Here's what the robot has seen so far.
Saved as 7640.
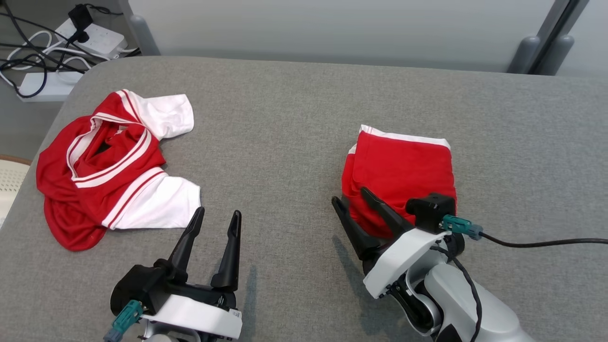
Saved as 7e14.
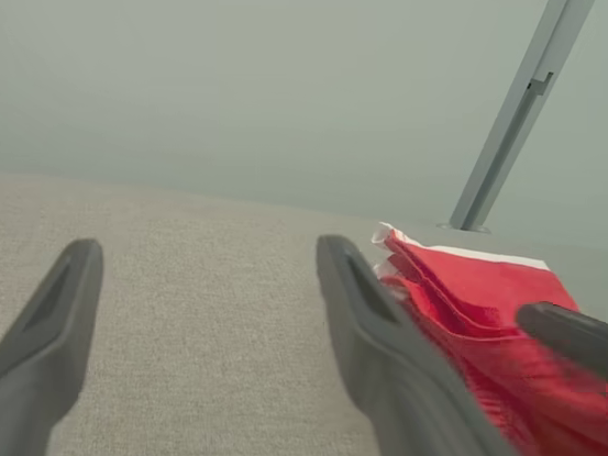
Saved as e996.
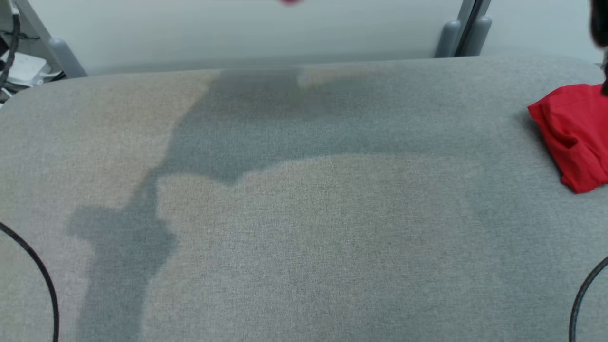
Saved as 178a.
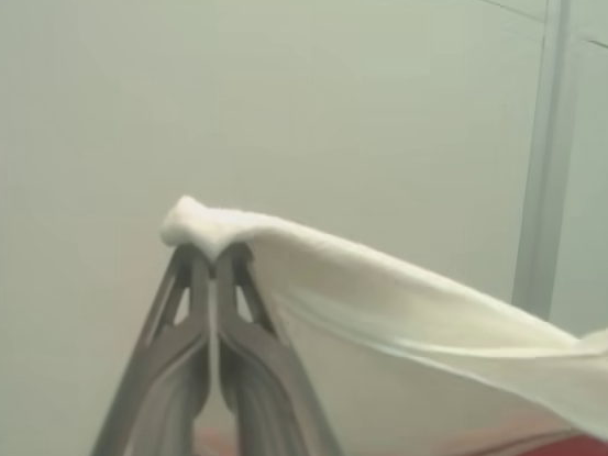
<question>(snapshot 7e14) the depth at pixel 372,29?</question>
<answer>0.726 metres</answer>
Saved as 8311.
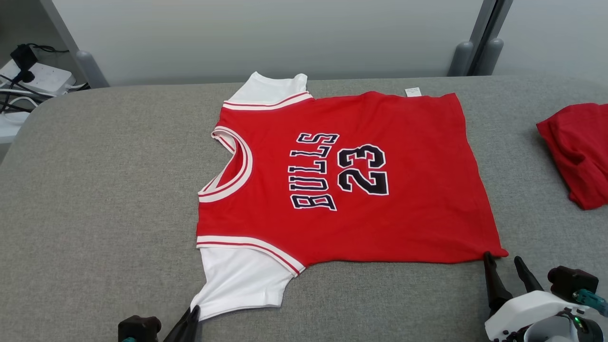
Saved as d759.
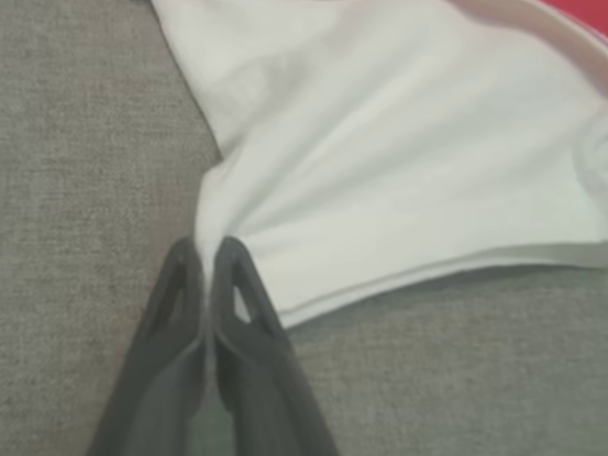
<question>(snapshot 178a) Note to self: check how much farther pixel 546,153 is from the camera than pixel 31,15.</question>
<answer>0.321 metres</answer>
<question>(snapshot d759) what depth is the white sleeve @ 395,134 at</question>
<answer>0.139 metres</answer>
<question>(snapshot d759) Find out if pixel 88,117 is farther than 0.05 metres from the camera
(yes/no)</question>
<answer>yes</answer>
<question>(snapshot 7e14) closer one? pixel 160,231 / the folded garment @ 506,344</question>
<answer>the folded garment @ 506,344</answer>
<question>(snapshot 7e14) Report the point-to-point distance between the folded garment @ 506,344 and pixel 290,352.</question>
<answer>0.114 metres</answer>
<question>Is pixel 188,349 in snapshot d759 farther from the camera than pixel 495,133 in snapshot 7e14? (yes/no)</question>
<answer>no</answer>
